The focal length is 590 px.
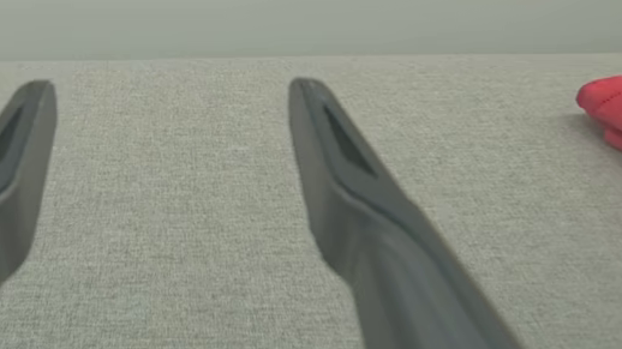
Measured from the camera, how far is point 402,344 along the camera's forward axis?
73 millimetres

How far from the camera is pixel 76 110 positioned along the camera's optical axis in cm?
35.2

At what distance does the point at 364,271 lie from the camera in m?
0.083

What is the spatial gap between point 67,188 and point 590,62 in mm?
402

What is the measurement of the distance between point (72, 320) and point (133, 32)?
47.6 cm

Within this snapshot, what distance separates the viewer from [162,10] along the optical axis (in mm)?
633

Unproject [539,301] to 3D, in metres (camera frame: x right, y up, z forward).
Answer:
(0.090, -0.050, 0.286)

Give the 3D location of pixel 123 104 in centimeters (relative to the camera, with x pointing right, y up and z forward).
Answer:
(-11.8, 4.2, 36.2)

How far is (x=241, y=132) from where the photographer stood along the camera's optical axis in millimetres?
349

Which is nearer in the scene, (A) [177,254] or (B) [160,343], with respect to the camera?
(B) [160,343]

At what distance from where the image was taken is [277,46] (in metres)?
0.685

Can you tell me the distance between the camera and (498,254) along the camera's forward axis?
0.301 meters

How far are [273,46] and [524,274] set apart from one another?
1.481 feet

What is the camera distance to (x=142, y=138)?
333 mm

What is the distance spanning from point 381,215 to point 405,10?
0.634 meters

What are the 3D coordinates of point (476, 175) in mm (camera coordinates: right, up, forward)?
(83, 2, 344)

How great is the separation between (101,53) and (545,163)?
19.20 inches

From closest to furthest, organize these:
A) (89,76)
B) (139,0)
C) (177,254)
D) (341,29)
(177,254) → (89,76) → (139,0) → (341,29)

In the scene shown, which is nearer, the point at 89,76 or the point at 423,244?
the point at 423,244

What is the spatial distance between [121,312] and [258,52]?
0.487 meters

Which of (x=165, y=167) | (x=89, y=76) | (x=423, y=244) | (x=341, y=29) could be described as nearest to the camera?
(x=423, y=244)

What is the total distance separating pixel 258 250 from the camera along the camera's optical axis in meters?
0.281

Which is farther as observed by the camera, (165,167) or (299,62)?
(299,62)
